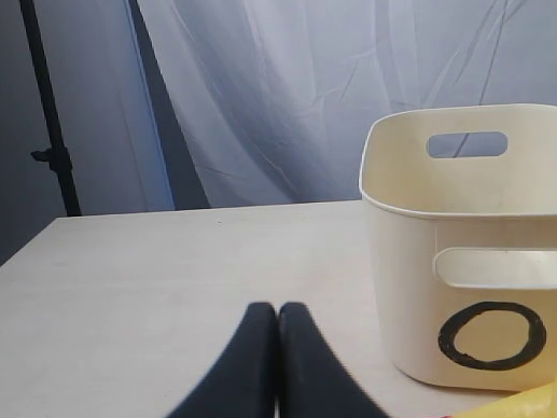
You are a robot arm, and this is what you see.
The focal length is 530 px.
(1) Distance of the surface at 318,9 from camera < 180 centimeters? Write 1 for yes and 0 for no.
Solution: 1
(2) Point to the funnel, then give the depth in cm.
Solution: Funnel not found.
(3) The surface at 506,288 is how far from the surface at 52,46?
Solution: 94.8 centimeters.
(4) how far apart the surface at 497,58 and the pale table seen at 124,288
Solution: 66.4 centimeters.
